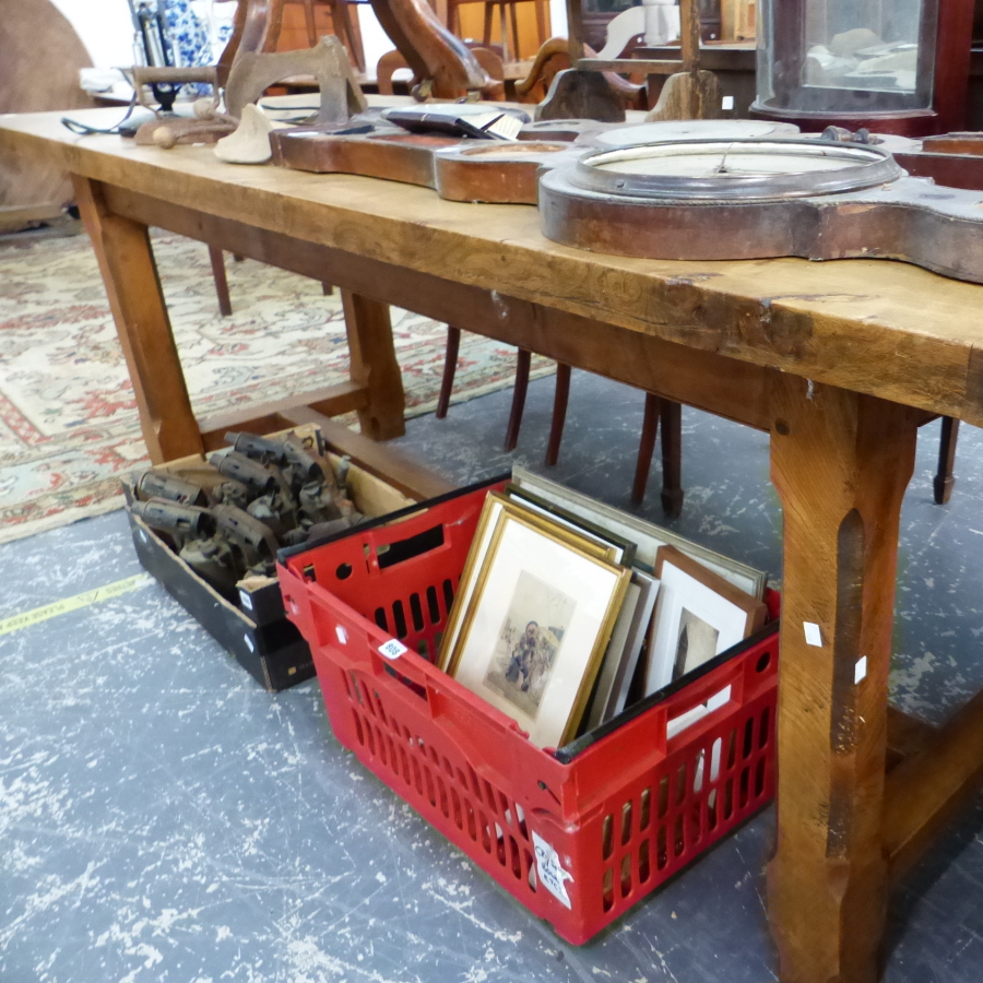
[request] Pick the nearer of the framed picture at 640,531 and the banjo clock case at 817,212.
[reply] The banjo clock case is in front.
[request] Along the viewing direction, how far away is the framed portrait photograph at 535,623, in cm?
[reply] I'd say 182.6 cm.
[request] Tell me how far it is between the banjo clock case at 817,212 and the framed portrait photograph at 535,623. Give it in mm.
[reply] roughly 818 mm
